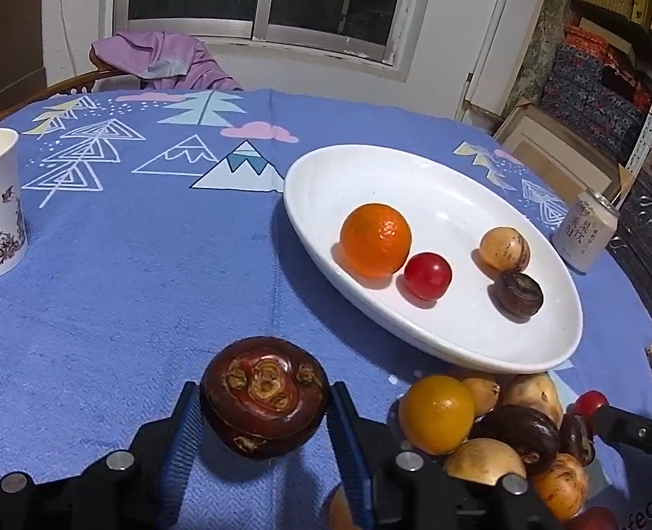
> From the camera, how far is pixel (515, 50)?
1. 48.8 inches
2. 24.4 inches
1
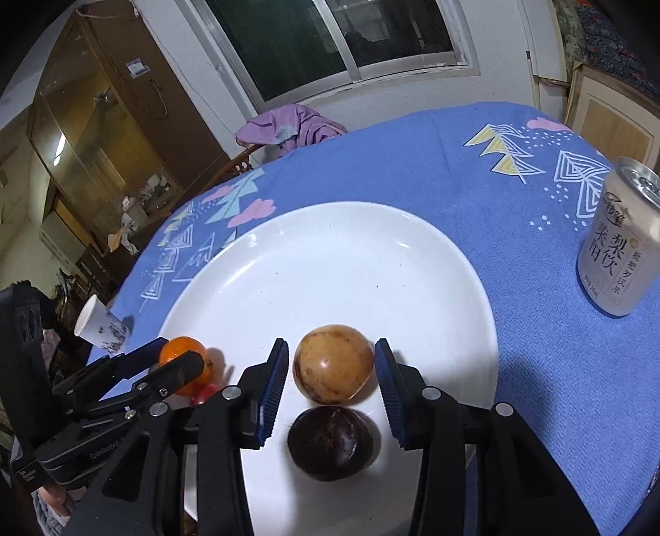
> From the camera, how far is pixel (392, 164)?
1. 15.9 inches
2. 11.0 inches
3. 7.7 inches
2
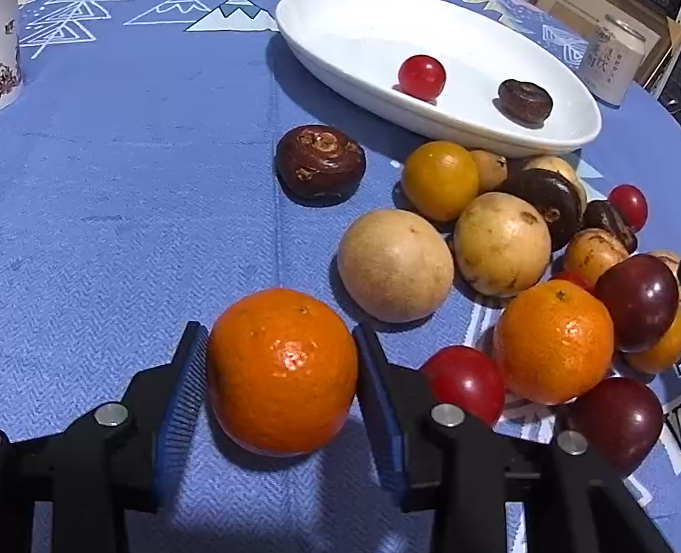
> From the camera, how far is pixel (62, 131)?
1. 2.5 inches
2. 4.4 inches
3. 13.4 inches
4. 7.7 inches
4
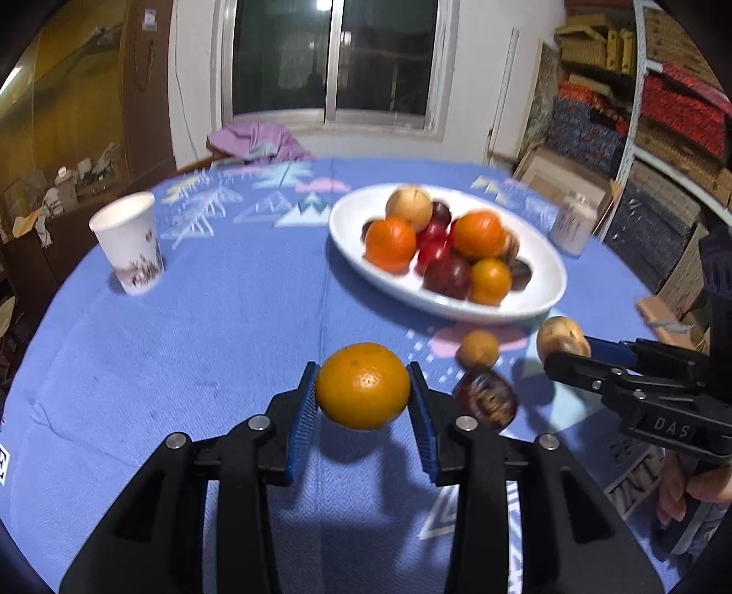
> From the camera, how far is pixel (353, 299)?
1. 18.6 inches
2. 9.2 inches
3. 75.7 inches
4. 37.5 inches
2
